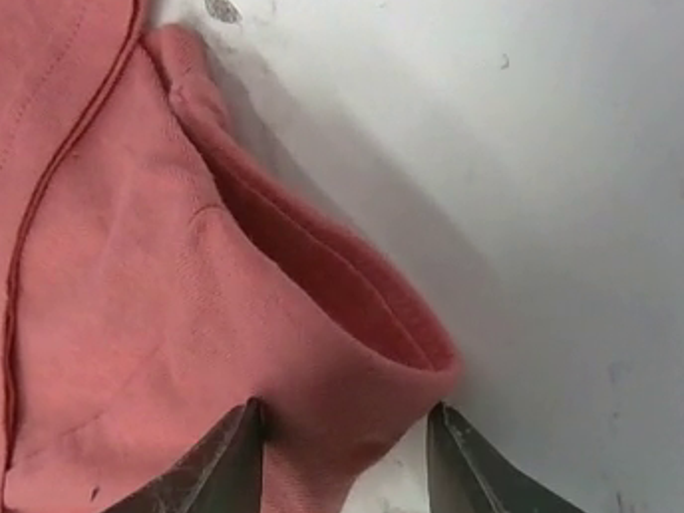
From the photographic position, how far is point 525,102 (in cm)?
13.8

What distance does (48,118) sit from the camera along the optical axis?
0.633 feet

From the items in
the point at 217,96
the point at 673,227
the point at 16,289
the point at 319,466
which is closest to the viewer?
the point at 673,227

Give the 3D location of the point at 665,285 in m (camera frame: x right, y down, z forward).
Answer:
(0.052, 0.005, 0.125)

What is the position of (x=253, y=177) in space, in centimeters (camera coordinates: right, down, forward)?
(-1.8, -1.6, 16.4)

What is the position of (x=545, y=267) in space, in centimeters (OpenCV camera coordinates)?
(3.6, 0.2, 13.7)

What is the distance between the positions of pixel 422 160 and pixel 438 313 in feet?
0.097

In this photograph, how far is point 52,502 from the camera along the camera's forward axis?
0.209 meters

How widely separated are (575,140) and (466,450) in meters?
0.056

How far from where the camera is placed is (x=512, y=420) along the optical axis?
0.142 m

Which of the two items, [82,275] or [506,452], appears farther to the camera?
[82,275]

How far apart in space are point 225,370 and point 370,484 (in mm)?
39

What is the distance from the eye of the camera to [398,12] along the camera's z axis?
15.2 cm

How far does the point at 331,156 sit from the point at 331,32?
0.081 feet

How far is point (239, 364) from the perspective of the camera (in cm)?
15.5

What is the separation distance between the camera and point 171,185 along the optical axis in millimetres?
169

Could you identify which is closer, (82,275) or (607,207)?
(607,207)

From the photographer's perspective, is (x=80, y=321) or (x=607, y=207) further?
(x=80, y=321)

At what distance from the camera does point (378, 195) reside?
0.515 feet

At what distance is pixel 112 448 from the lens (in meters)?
0.192

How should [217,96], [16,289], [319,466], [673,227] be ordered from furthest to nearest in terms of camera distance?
[16,289] > [217,96] > [319,466] > [673,227]

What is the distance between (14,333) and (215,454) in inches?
4.63

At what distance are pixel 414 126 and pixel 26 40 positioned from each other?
10.5cm
